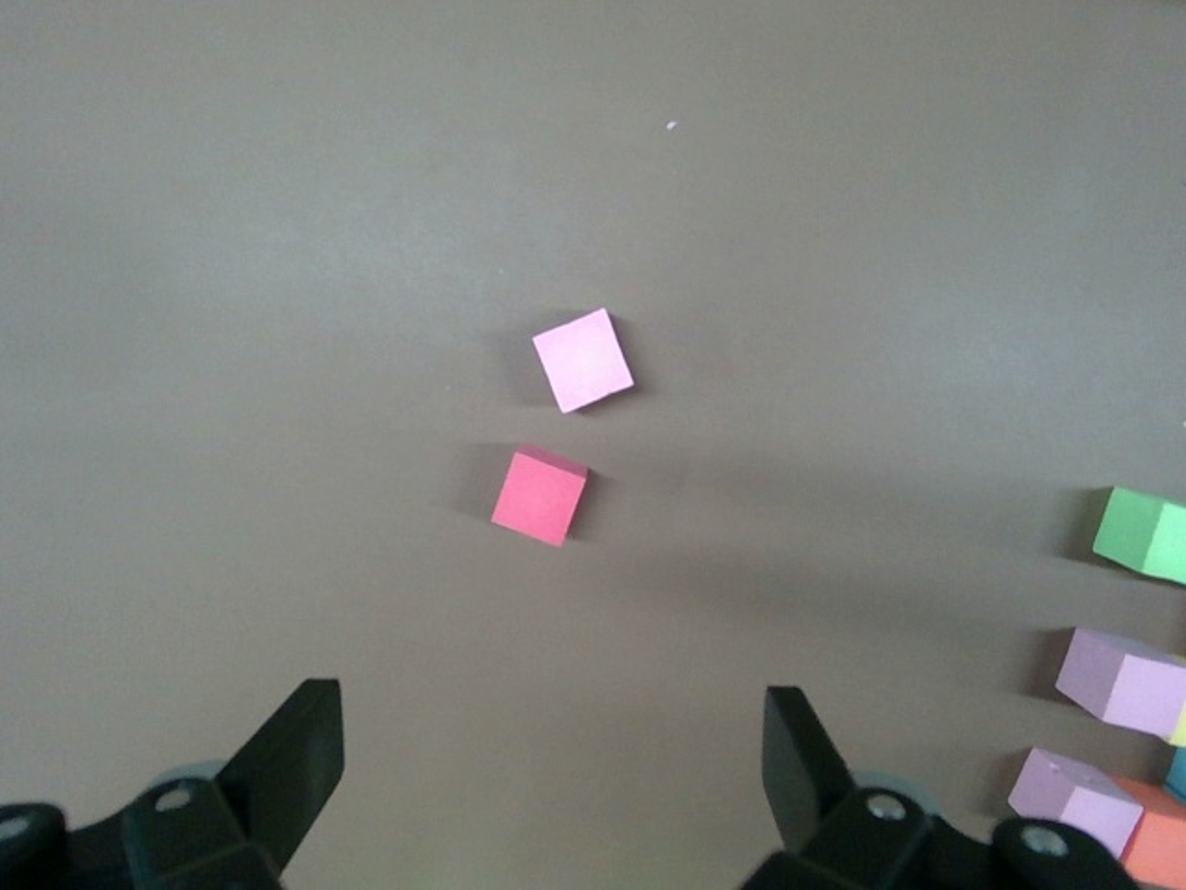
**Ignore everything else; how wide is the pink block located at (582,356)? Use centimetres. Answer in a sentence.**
From the image, the width of the pink block located at (582,356) is estimated at 5.9 cm.

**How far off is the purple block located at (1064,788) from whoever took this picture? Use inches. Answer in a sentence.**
The estimated depth of the purple block located at (1064,788) from the camera is 23.8 in.

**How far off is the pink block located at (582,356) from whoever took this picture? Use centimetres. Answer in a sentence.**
From the viewpoint of this photo, the pink block located at (582,356) is 55.0 cm away.

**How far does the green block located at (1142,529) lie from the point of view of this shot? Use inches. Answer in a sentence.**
In camera coordinates, the green block located at (1142,529) has a depth of 22.5 in.

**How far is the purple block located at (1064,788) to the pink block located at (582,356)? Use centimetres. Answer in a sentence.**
Taking depth into account, the purple block located at (1064,788) and the pink block located at (582,356) are 54.6 cm apart.

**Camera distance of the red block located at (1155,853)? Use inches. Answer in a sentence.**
The camera is separated from the red block located at (1155,853) by 23.7 in.

